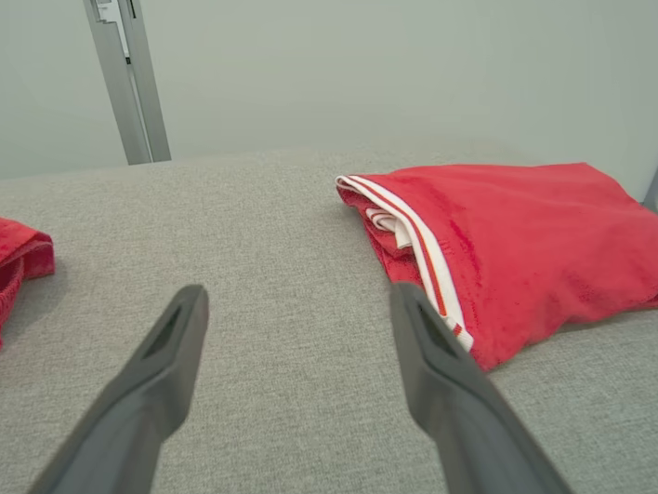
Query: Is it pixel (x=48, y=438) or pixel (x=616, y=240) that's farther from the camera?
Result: Pixel (x=616, y=240).
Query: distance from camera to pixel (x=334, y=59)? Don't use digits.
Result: Twenty-eight inches.
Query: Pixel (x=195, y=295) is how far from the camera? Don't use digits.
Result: Four inches.
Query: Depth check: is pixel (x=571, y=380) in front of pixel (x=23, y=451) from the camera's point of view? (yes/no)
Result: No.
